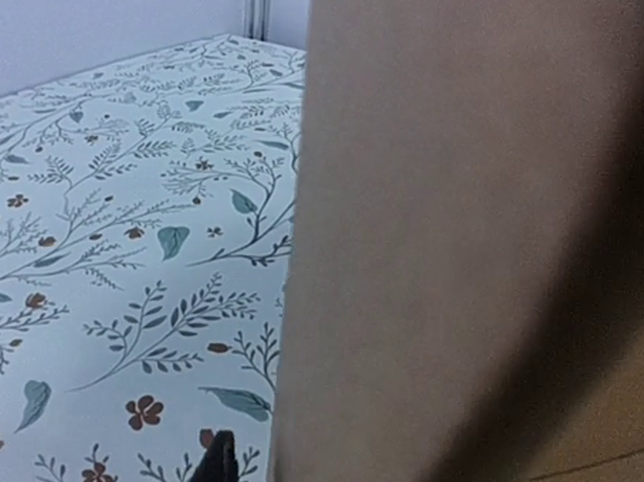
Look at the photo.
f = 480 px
Question: Say the depth of the spot at pixel (9, 55). Use centimeters. A rough figure will do.
Answer: Estimated at 43 cm.

Question: Given the spot at pixel (68, 455) and the spot at pixel (223, 139), return the one farther from the camera.
Answer: Probably the spot at pixel (223, 139).

Question: Tell me the depth offset from the spot at pixel (190, 397) to the spot at pixel (163, 272). Use centimeters. A rough figure will do.
Answer: Roughly 6 cm.

Question: The spot at pixel (141, 70) — depth? Use centimeters. A rough figure will do.
Answer: 54 cm from the camera.

